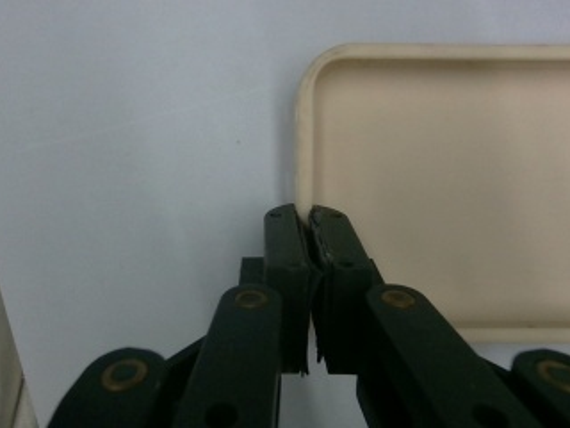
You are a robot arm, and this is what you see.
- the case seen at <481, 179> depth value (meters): 0.114
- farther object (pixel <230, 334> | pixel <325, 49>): pixel <325, 49>
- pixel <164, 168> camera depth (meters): 0.113
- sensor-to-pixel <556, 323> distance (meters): 0.104
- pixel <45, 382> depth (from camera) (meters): 0.112
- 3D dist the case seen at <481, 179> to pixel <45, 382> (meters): 0.142
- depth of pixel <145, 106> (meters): 0.112
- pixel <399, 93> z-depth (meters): 0.110
